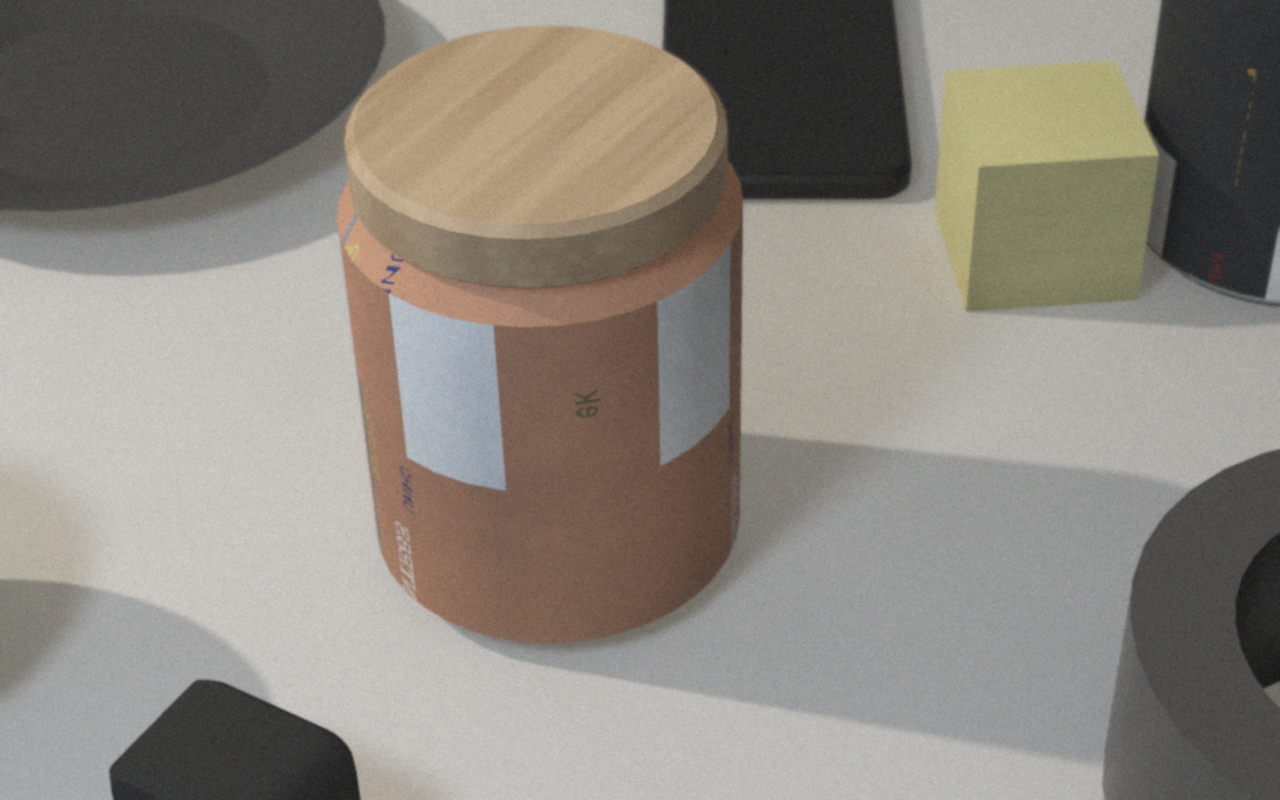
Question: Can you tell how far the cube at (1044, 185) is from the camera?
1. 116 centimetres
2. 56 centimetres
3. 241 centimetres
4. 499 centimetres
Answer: 2

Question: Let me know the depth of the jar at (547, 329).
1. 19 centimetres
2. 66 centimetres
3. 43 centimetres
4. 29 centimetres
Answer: 3

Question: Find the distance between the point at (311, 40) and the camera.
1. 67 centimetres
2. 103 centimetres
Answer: 1

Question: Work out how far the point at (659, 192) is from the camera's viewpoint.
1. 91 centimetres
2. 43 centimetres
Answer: 2

